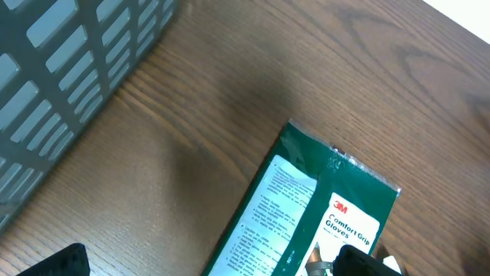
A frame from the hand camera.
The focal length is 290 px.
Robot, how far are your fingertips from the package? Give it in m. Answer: 0.214
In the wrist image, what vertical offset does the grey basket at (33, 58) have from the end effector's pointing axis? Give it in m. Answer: up 0.058
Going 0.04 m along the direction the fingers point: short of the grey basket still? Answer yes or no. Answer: yes
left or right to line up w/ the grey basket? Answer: left
